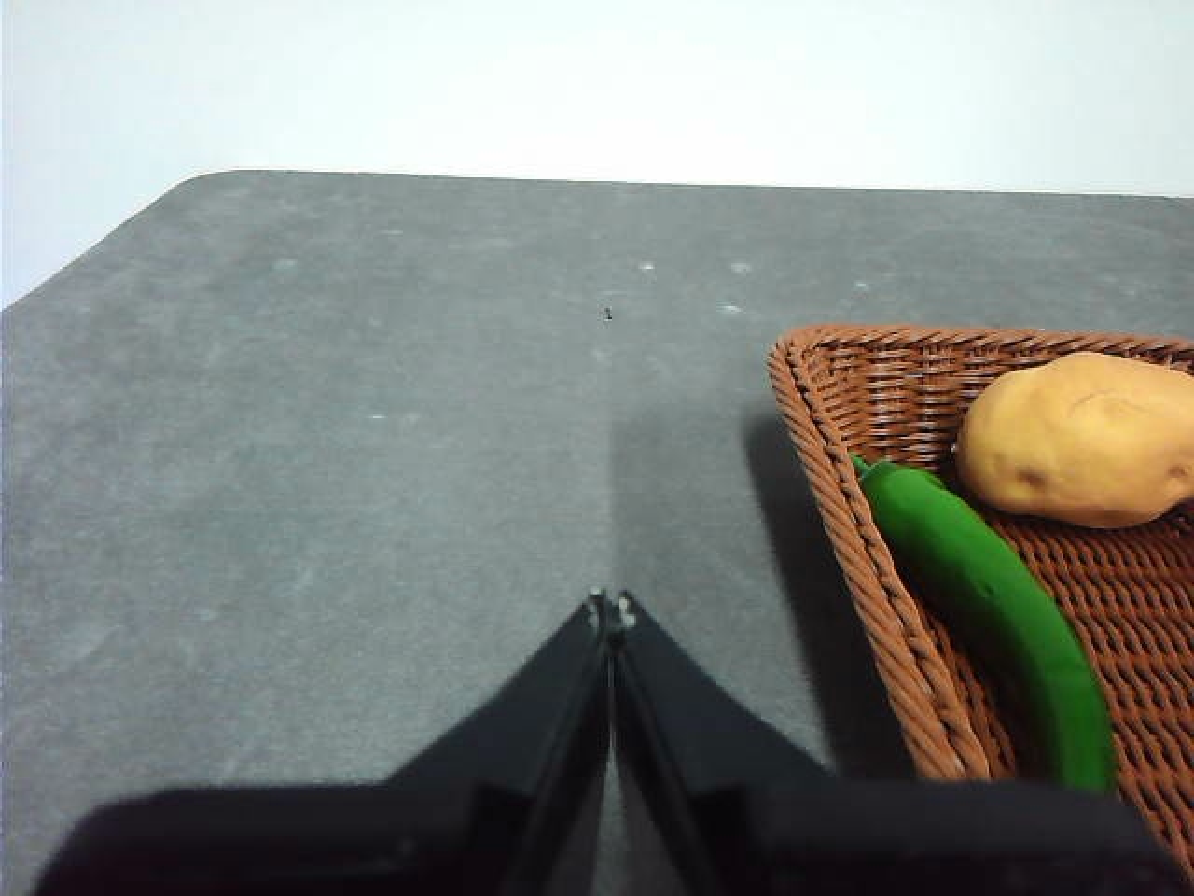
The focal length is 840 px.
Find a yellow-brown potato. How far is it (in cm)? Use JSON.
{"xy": [1079, 439], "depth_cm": 29.7}
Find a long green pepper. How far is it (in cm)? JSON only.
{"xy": [967, 570], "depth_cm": 26.6}
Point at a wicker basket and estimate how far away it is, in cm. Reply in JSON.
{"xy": [868, 391], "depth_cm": 36.1}
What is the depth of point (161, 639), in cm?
28.1
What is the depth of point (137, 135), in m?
0.693
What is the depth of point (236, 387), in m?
0.418
